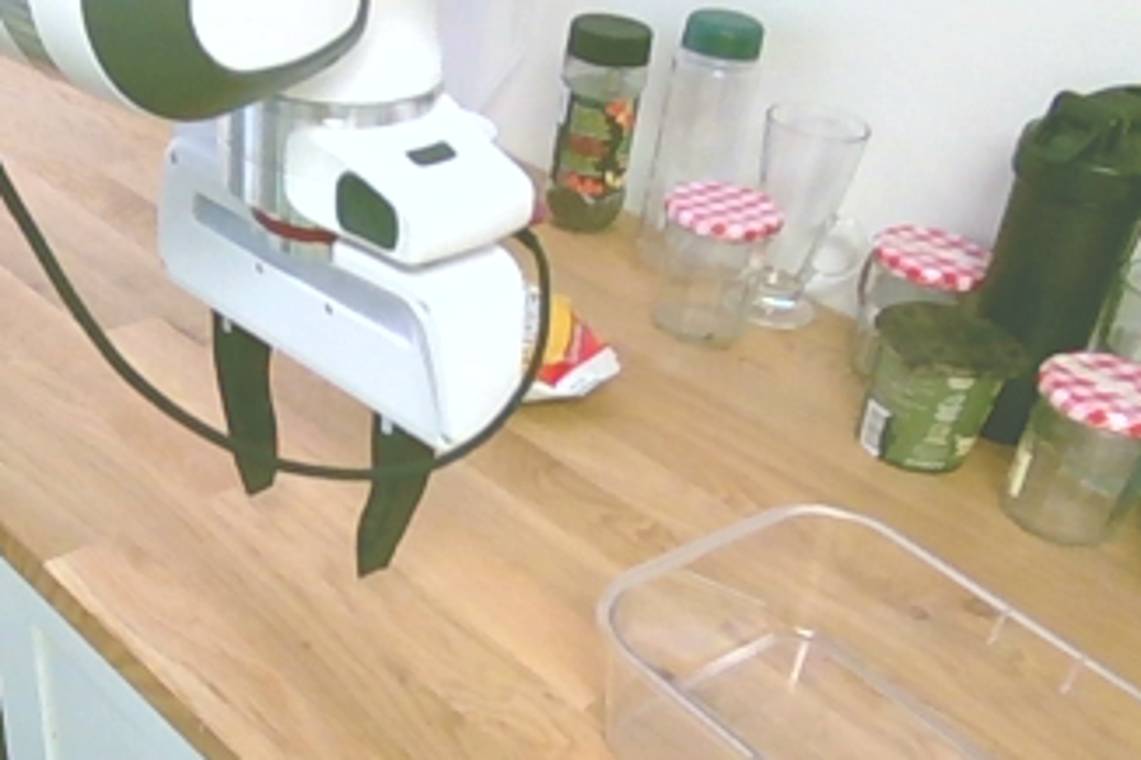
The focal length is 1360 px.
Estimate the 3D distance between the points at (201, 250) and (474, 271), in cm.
15.8
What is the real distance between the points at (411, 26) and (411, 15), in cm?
0.4
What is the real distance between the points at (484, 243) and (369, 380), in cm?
8.1
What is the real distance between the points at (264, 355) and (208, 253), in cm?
5.4
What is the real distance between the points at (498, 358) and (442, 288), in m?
0.042
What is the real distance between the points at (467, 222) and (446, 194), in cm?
1.3
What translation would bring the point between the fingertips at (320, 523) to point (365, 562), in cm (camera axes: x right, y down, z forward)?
2.4, 1.9, -3.6
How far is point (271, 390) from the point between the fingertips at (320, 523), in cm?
6.8
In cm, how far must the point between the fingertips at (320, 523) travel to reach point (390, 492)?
7.7
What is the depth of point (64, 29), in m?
0.417
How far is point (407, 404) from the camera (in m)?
0.550
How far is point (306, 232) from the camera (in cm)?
54.0
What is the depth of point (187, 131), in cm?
59.5
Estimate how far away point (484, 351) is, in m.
0.525
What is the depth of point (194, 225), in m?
0.609
